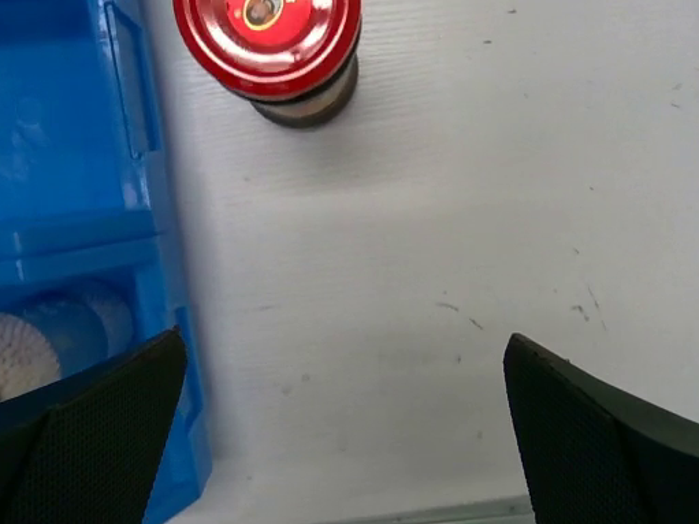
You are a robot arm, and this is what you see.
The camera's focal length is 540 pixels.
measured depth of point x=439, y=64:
0.323 m.
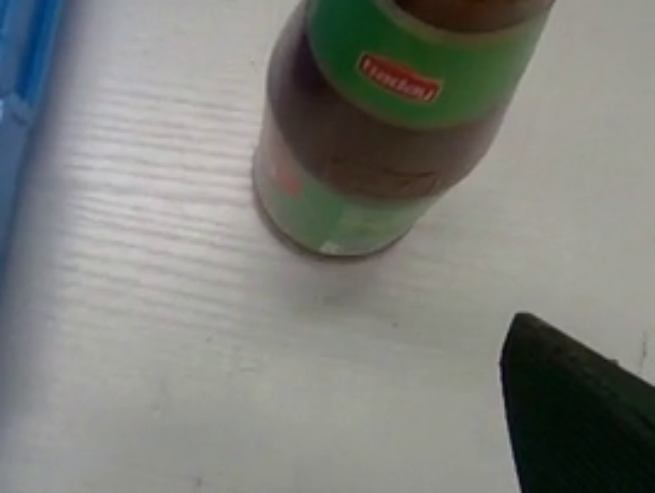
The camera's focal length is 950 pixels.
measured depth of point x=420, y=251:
0.301 m.
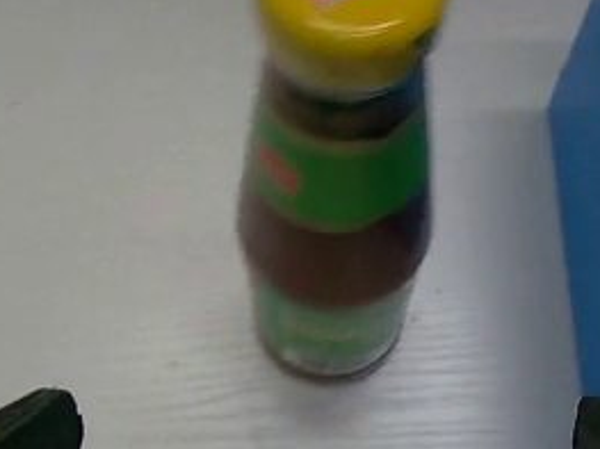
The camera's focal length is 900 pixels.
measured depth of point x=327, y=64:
0.152 m.
